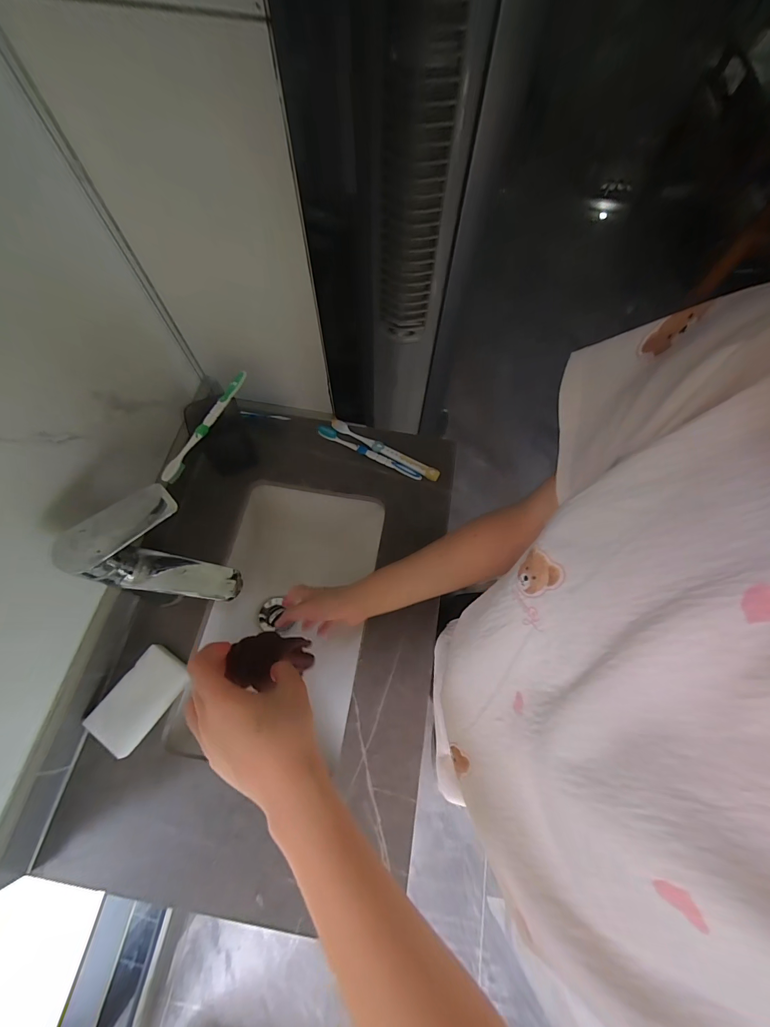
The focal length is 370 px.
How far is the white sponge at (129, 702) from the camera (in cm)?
42.3
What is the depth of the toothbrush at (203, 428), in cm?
46.7
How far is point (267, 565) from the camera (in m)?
0.487
